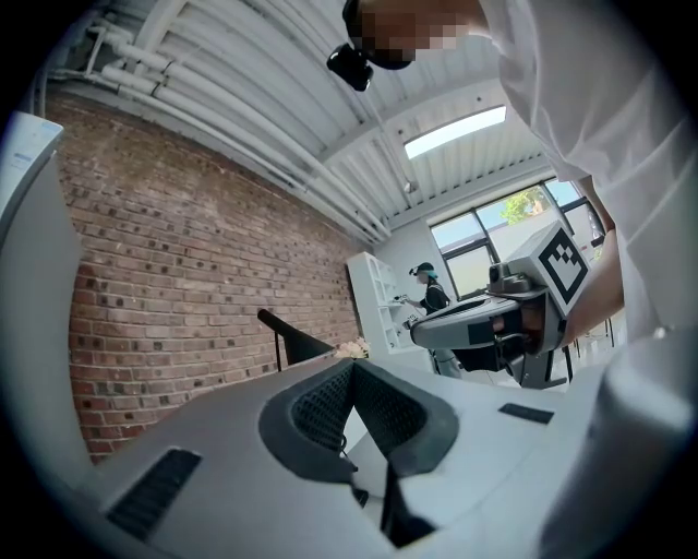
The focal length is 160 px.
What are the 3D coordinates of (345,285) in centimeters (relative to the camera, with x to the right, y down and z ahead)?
(-6.2, 9.6, 192.0)

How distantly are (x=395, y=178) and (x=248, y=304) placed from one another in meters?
2.398

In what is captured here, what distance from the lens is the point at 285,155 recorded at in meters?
1.268

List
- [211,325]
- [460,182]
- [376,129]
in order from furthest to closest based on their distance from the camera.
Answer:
[460,182] → [376,129] → [211,325]

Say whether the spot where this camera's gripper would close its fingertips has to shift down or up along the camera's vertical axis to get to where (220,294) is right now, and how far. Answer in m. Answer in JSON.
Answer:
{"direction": "down", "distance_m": 0.038}

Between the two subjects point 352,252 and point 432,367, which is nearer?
point 432,367

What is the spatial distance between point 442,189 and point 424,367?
2.898 m

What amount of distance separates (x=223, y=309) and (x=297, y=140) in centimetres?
160.1

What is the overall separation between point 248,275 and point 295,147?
1.046 meters

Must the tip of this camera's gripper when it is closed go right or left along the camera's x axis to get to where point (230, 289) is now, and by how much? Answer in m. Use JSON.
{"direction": "left", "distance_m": 0.682}

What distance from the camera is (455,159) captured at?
191.7 cm

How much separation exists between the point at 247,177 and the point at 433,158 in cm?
232.4

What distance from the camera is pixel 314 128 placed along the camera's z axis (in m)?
1.213

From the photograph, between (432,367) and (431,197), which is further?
(431,197)

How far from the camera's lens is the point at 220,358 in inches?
25.41

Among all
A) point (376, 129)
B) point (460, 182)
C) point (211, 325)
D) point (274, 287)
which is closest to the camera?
point (211, 325)

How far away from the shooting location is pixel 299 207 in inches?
62.72

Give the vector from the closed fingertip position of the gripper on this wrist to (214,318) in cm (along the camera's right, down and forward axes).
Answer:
(-70.2, 15.6, 57.6)

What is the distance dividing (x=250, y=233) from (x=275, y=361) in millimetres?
865

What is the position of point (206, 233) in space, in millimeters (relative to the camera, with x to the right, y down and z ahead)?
(-819, -253, 745)

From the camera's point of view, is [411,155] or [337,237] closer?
[411,155]

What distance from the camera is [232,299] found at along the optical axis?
802 millimetres

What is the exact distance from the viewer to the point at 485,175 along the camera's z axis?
2285 millimetres

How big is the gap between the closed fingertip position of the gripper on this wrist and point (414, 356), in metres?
1.787

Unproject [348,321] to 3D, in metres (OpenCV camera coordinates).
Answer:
(-0.022, 0.479, 1.742)

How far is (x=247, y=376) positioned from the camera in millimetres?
722

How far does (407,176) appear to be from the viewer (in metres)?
2.139
